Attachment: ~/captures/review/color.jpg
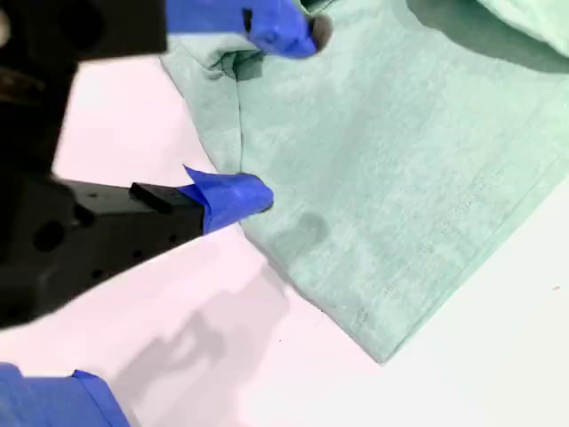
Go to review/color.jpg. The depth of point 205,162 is 0.208 metres.
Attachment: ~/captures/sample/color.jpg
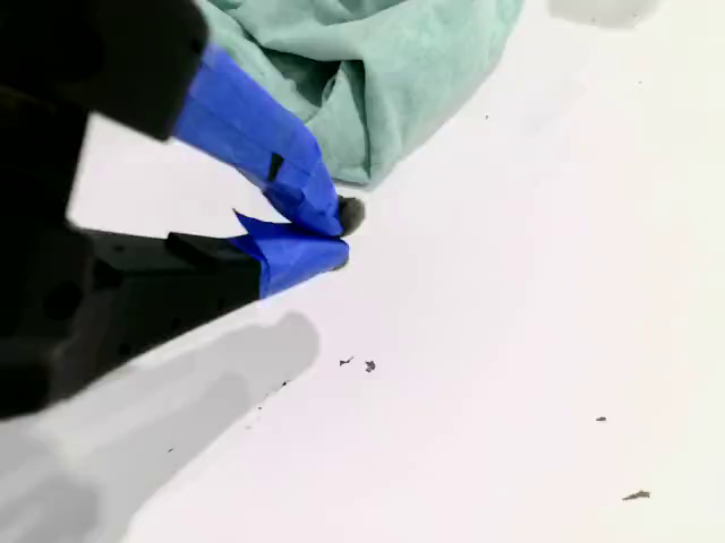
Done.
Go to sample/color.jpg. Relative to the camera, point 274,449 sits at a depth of 0.137 metres.
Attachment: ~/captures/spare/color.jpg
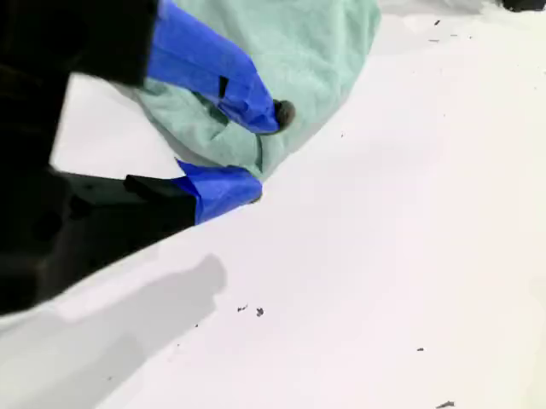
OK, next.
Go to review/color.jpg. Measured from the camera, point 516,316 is 0.147 metres away.
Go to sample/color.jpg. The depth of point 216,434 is 0.138 metres.
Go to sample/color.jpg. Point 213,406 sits 0.141 metres from the camera.
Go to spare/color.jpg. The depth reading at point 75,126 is 0.190 metres.
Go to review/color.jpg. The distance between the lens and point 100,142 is 0.229 metres.
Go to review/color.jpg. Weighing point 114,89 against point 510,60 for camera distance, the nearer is point 510,60.
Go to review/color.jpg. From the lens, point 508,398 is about 0.140 metres away.
